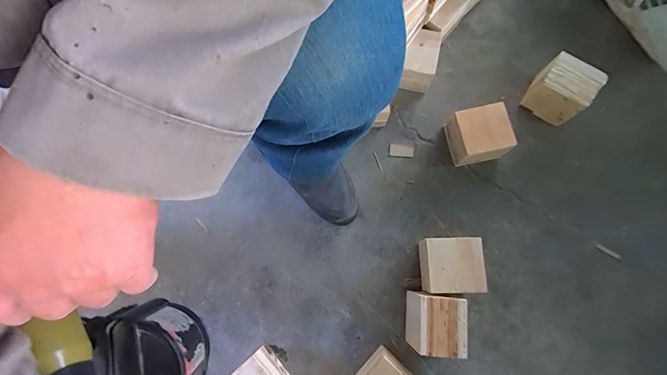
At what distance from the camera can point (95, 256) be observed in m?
0.185

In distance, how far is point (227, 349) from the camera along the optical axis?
644 millimetres

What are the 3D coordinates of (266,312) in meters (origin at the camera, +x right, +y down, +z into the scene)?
(-0.128, 0.238, 0.653)

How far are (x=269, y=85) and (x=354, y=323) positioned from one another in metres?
0.551

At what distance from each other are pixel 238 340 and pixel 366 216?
336 mm

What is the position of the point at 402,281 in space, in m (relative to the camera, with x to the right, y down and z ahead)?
(0.134, 0.181, 0.661)

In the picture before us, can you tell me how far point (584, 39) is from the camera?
32.29 inches

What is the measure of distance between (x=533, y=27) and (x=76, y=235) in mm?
992

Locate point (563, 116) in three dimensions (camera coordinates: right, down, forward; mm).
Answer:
(478, -149, 714)

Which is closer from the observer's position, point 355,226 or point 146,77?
point 146,77

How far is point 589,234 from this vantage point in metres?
0.693

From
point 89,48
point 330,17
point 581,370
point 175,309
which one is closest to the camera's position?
point 89,48

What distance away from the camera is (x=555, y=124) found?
2.440ft

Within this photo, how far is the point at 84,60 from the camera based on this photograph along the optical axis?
142 millimetres

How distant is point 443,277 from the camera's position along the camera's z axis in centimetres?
58.7

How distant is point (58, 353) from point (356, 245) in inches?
18.28

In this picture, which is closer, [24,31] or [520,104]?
[24,31]

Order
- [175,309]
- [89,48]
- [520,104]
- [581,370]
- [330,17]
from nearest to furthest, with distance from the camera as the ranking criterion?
[89,48] → [330,17] → [175,309] → [581,370] → [520,104]

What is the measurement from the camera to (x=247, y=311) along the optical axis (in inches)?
25.67

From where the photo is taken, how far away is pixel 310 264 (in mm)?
668

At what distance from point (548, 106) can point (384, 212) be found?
40.9 centimetres

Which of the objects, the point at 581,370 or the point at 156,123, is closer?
the point at 156,123

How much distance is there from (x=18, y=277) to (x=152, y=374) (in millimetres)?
279
